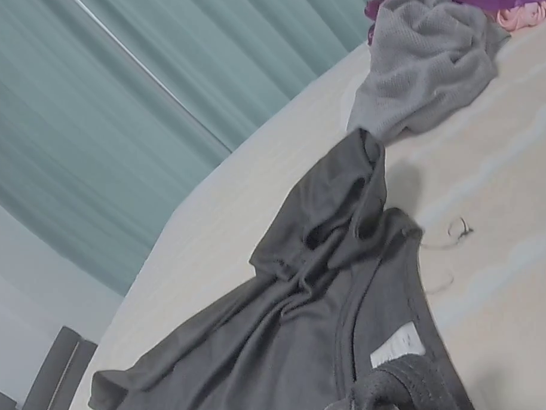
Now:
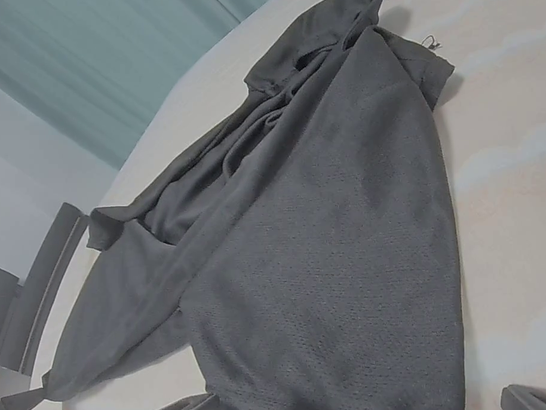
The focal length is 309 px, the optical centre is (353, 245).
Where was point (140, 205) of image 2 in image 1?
[146, 377]
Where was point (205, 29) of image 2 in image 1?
[197, 158]
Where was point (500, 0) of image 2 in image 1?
[524, 160]
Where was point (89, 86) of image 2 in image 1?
[88, 211]
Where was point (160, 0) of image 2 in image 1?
[153, 129]
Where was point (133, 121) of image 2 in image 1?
[132, 245]
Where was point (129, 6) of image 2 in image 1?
[124, 135]
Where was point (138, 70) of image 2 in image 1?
[135, 197]
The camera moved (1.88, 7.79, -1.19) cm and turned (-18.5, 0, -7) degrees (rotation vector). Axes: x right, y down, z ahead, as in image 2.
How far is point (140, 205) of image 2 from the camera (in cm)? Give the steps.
Same point in image 1: (146, 377)
Lens distortion: too large to triangulate
Depth by eye ≈ 38.1 cm
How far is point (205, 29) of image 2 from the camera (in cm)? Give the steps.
Same point in image 1: (197, 158)
Lens distortion: too large to triangulate
Depth by eye ≈ 131.2 cm
